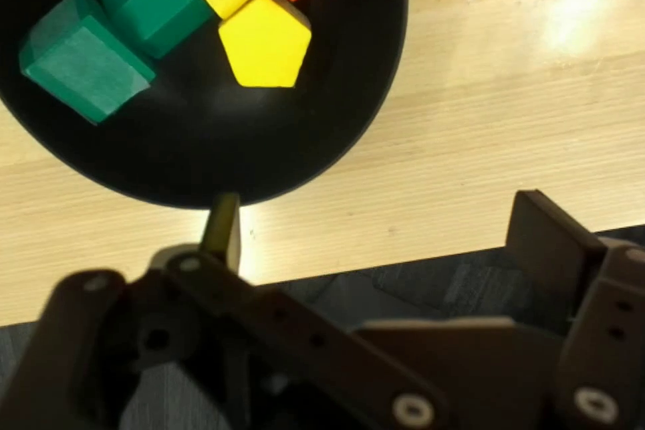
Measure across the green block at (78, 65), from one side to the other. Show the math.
Actual span ≈ 3.9 cm
Edges: (47, 92), (115, 35)
Apparent span = √((115 − 47)² + (92 − 35)²) = 89 px
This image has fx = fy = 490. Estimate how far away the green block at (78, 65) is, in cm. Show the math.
Distance from the camera = focal length × actual span ÷ apparent span = 490 × 3.9 ÷ 89 = 21.5 cm
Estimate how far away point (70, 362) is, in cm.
8.2
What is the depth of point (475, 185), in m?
0.306
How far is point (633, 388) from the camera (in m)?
0.070
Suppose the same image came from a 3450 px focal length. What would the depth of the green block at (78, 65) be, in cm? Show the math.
Distance from the camera = focal length × actual span ÷ apparent span = 3450 × 3.9 ÷ 89 = 151.2 cm
